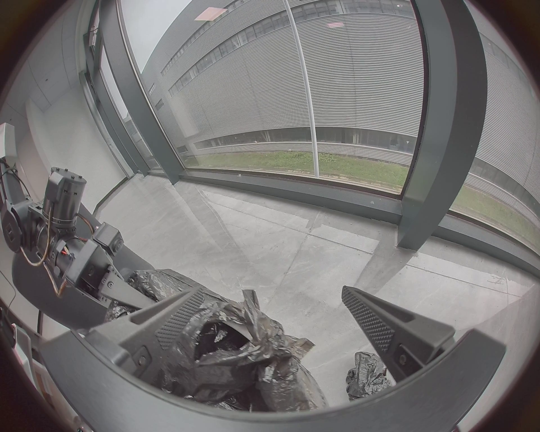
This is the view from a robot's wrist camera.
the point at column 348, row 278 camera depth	31.6 cm
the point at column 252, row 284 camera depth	37.2 cm
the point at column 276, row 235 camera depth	46.5 cm
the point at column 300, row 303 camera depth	30.9 cm
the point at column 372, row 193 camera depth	41.6 cm
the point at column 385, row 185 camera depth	38.8 cm
